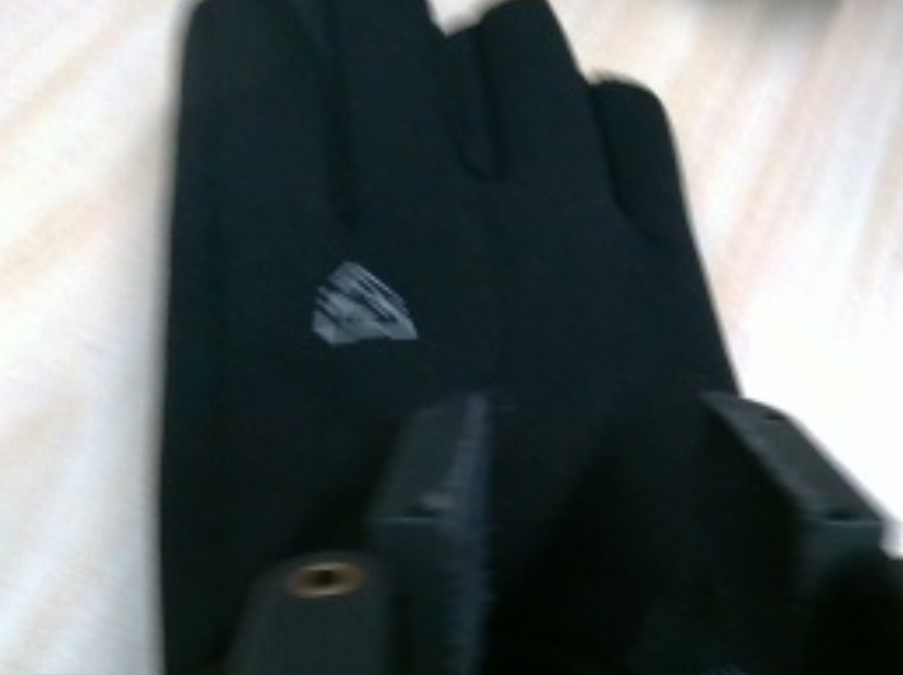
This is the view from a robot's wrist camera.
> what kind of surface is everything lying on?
it's a pale surface with soft, streaky beige markings, a bit like light wood.
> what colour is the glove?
black
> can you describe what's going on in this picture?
a dark glove is lying flat with its fingers pointing away from the camera, and there's a small printed mark on the back of it. the gripper's two jaws reach in from the bottom of the frame, over the glove. the picture is a little blurry.
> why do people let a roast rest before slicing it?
resting helps the meat hold on to its juices so it stays moist when cut.
